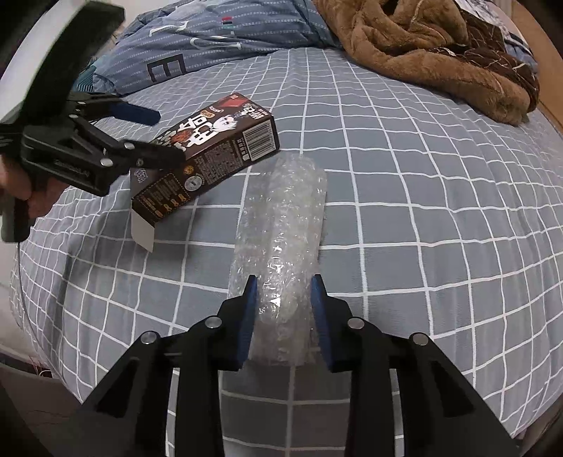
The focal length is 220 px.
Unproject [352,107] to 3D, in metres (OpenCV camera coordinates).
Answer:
(0.092, -0.171, 0.261)

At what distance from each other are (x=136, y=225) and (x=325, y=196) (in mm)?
168

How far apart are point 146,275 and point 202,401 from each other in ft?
0.56

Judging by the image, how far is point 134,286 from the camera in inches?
6.48

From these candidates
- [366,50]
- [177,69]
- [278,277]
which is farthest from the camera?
[177,69]

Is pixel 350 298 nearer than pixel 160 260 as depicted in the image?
Yes

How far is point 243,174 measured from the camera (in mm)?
204

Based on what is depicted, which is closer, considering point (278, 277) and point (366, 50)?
point (278, 277)

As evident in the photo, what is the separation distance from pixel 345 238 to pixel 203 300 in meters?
0.12

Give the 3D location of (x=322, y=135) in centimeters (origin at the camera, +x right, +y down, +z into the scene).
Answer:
(4.1, -10.5, 22.7)

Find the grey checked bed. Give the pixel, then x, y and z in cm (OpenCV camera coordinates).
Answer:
[422,197], at (12.5, -3.0, 17.1)

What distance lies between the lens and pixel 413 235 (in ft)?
0.51

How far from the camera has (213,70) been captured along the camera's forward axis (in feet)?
1.55

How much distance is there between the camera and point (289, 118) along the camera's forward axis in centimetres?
25.7

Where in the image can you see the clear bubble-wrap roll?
(285, 232)

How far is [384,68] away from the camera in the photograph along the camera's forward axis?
32.5 cm

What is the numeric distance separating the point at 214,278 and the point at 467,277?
20.7 centimetres

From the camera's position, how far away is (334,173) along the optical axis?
19.4 centimetres

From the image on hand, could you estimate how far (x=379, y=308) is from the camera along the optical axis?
0.13m
